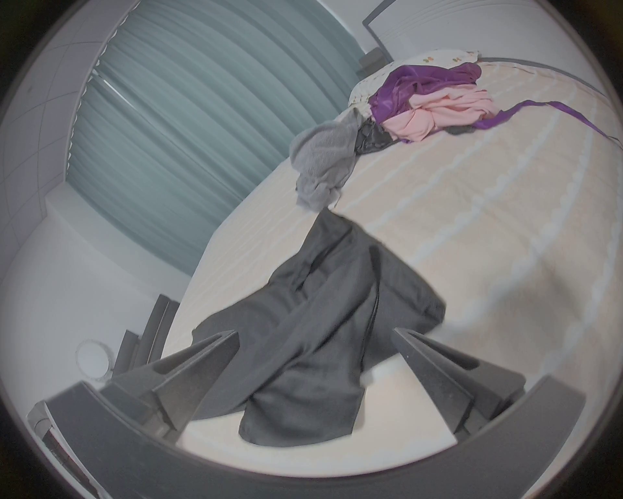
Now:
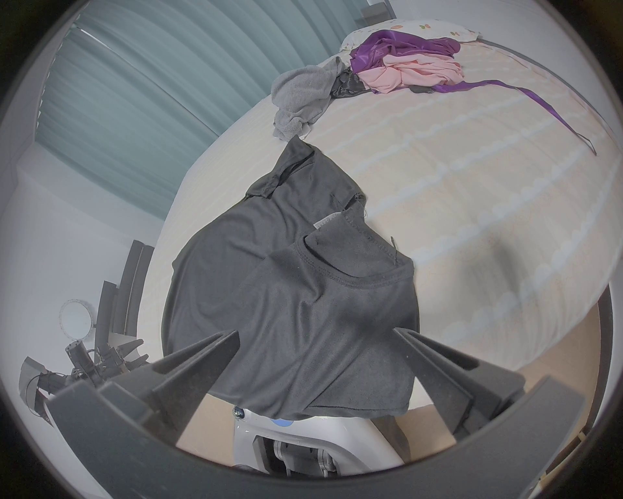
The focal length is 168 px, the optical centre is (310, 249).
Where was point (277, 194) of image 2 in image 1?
[308, 285]
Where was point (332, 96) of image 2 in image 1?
[357, 153]
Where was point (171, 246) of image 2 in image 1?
[191, 317]
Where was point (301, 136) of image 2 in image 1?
[330, 206]
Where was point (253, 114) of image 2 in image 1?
[274, 178]
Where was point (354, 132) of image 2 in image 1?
[399, 196]
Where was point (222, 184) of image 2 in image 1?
[243, 257]
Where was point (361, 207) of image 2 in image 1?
[440, 322]
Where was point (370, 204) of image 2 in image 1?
[452, 317]
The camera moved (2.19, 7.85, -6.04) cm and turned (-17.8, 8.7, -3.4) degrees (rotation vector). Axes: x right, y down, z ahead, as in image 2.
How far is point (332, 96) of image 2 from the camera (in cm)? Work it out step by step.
Match in image 1: (357, 153)
Lens distortion: too large to triangulate
Estimated depth: about 35.5 cm
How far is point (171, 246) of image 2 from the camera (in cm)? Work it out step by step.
Match in image 1: (191, 317)
Lens distortion: too large to triangulate
Estimated depth: about 57.2 cm
